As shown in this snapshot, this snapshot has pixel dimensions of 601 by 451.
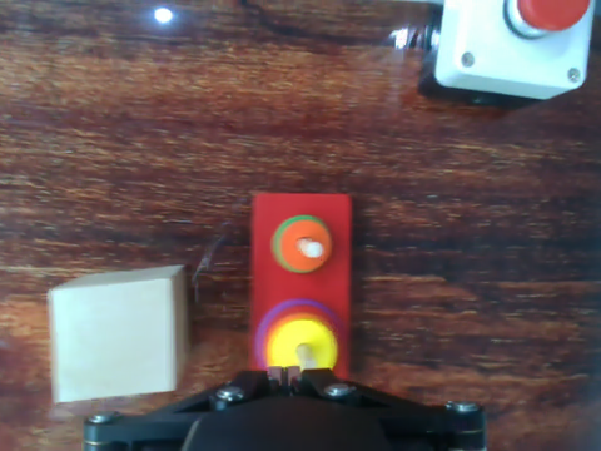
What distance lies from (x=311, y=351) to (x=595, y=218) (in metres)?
0.21

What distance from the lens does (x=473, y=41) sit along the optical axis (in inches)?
11.56

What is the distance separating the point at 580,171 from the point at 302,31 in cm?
20.2

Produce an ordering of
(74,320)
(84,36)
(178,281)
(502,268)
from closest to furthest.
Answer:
1. (74,320)
2. (178,281)
3. (84,36)
4. (502,268)

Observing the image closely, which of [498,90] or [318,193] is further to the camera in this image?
[318,193]

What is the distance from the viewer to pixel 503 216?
36.9cm

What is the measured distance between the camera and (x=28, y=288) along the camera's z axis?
342 mm

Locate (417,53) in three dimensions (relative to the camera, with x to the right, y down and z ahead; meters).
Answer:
(0.074, -0.109, 0.360)

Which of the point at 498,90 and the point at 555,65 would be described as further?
the point at 498,90

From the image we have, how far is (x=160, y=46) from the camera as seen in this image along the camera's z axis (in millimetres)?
345

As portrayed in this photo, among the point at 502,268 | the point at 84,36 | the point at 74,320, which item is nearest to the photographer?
the point at 74,320

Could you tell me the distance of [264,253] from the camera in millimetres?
343

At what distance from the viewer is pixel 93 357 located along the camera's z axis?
28.8 cm

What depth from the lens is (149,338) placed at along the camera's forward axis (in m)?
0.29

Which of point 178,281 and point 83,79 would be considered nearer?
point 178,281

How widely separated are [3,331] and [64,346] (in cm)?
8.1

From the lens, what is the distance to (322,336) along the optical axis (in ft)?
1.05

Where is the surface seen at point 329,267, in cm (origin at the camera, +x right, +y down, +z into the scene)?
(1.8, 2.6, 34.4)

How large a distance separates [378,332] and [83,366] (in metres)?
0.18

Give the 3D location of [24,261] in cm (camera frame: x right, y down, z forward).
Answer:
(-16.6, 2.1, 34.1)

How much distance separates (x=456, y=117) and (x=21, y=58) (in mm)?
269

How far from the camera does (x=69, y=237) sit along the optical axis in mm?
343

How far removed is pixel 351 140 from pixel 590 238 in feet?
0.56
